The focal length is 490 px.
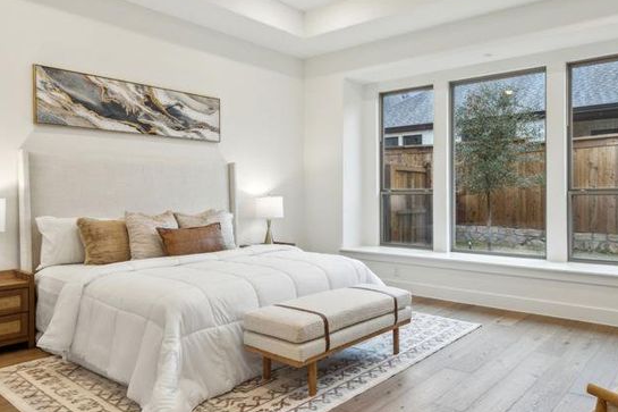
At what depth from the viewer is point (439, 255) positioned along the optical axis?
5433 millimetres

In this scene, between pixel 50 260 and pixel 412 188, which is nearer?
pixel 50 260

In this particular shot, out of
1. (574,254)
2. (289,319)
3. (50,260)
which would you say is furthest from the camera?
(574,254)

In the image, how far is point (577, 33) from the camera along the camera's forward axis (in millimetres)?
4209

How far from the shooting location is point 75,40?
4.49m

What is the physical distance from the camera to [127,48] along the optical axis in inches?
189

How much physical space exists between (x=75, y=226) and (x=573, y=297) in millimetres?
4330

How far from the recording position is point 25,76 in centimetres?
426

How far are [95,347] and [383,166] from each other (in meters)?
4.19

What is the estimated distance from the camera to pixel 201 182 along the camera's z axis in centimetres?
526

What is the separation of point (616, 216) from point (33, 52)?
540 cm

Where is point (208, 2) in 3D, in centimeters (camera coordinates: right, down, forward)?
(-92, -190, 471)

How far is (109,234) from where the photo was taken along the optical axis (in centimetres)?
414

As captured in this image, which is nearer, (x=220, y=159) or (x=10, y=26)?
(x=10, y=26)

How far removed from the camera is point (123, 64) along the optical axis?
479 centimetres

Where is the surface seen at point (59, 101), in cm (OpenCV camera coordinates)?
(-208, -88, 442)

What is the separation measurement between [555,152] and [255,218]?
338cm

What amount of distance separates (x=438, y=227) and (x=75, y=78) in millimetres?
4010

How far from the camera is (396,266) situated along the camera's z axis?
5661 mm

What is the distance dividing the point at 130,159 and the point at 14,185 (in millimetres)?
944

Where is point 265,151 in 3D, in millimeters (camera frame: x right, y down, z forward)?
(-490, -657, 6008)

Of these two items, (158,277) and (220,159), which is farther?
(220,159)

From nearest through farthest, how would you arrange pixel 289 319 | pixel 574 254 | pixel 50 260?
pixel 289 319 < pixel 50 260 < pixel 574 254
